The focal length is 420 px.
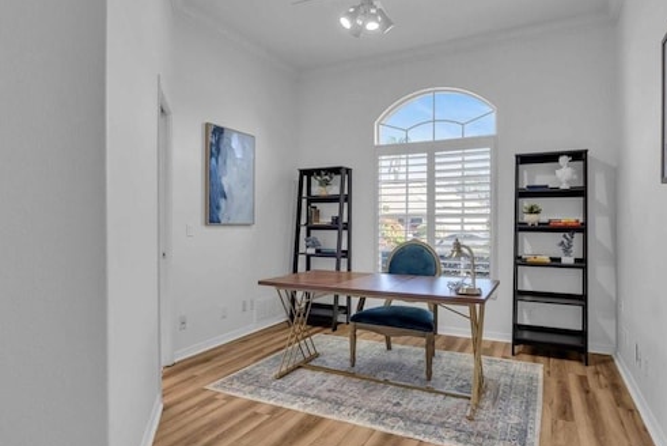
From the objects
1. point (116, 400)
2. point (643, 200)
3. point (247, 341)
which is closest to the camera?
point (116, 400)

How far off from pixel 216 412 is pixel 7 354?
1.60 metres

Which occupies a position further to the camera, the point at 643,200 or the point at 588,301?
the point at 588,301

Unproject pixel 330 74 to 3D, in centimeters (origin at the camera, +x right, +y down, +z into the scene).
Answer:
(-3, -179, 509)

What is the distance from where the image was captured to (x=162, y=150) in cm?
342

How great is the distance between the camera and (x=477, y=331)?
2622 mm

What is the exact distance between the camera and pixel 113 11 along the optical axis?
1601 millimetres

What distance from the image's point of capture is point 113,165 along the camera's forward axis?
5.25 ft

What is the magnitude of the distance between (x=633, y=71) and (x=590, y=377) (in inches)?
88.1

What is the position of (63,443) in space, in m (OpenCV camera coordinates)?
(-0.84, 0.69, 1.36)

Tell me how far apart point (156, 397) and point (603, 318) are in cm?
365

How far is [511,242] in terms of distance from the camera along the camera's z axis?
4.08m

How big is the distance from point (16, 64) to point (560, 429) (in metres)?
2.91

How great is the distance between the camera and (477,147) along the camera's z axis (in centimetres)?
427

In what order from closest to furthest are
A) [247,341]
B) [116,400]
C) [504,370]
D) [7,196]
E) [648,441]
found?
1. [7,196]
2. [116,400]
3. [648,441]
4. [504,370]
5. [247,341]

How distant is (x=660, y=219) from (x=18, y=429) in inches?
113

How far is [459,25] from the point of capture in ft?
12.9

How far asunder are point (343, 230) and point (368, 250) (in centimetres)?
38

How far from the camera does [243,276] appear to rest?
14.4 ft

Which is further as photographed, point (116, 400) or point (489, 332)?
point (489, 332)

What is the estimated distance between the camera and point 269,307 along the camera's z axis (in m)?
4.72

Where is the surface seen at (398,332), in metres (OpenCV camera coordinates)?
(0.47, 0.78, 3.02)

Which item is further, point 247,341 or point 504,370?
point 247,341
